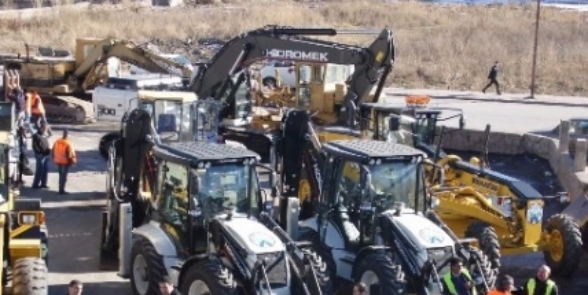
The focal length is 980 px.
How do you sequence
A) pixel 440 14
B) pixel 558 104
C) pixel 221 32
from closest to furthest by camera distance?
1. pixel 558 104
2. pixel 221 32
3. pixel 440 14

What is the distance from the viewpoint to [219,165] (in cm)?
1288

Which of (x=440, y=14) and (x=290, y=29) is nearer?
(x=290, y=29)

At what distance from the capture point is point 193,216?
12.8 m

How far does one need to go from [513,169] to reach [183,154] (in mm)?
13071

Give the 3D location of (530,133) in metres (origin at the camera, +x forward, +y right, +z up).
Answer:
(26.94, 6.47, 0.38)

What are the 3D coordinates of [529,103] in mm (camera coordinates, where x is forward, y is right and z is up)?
(35400, 8456, 1579)

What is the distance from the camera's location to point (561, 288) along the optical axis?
15.2 meters

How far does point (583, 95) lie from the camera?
3758cm

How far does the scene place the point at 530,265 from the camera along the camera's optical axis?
16367 mm

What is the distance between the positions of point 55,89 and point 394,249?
64.3ft

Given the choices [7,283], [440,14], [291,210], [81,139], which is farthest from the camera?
[440,14]

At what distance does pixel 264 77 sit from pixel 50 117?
25.4 ft

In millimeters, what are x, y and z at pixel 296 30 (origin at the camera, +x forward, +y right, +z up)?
(23272, 49, 2767)

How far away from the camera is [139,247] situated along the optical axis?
1322 centimetres

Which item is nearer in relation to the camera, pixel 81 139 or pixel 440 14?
pixel 81 139

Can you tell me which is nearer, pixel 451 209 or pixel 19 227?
pixel 19 227

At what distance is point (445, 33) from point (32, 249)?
3921 cm

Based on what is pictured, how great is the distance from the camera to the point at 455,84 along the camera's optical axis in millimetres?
39235

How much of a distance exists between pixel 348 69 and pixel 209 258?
51.3 feet

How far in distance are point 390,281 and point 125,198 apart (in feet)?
18.2

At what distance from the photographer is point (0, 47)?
45.3 metres

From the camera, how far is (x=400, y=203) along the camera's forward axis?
13.3 meters
